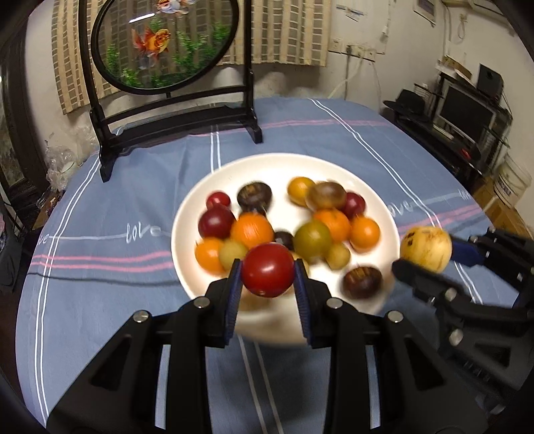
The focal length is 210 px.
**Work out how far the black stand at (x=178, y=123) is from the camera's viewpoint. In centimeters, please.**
38.5 cm or so.

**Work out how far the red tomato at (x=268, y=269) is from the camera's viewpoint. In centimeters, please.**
10.3 cm or so.

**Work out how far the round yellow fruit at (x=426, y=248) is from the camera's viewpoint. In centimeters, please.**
9.5 cm or so.

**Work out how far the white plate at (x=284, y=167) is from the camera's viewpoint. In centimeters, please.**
30.1 cm or so.

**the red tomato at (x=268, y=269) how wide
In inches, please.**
I'd put it at 1.1 in.

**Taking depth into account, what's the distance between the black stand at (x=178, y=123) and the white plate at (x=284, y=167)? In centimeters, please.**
Best guess: 26.3 cm.

